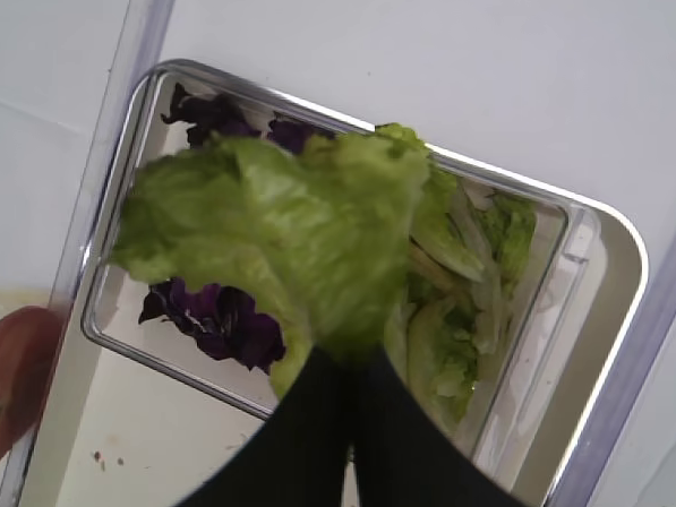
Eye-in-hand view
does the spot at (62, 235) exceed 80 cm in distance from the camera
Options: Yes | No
No
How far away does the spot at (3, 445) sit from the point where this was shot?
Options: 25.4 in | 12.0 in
12.0 in
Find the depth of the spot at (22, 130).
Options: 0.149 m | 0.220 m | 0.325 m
0.325 m
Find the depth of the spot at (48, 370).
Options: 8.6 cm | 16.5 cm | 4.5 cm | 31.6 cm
31.6 cm
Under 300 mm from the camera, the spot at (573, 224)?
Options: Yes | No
Yes
